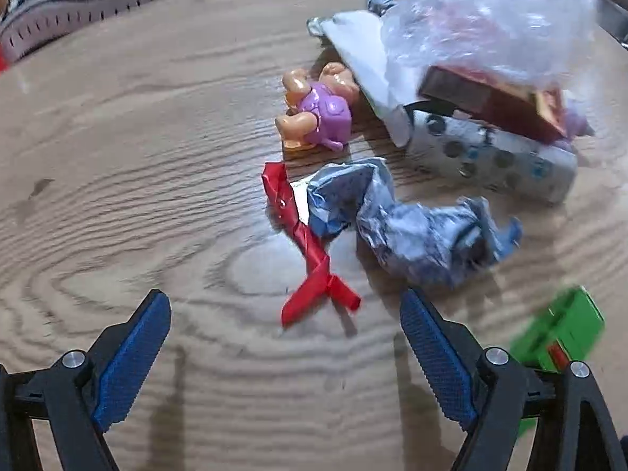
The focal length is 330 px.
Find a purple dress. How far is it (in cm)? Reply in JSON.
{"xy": [317, 109], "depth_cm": 16.5}
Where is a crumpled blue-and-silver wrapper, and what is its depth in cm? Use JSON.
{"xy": [408, 225], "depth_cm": 12.1}
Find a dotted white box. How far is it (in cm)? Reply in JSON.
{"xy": [493, 162], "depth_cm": 14.6}
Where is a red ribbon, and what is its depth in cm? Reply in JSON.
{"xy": [307, 242], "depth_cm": 14.8}
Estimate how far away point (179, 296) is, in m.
0.140
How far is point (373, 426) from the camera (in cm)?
10.5
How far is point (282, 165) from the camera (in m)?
0.164
